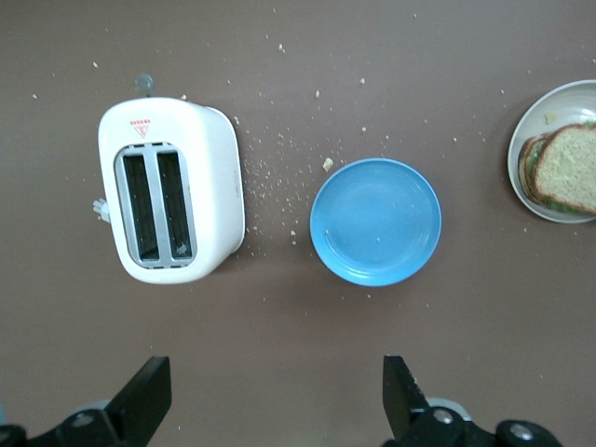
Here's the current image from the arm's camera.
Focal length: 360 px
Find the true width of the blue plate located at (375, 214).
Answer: 7.8 in.
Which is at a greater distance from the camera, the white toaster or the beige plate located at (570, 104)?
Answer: The beige plate.
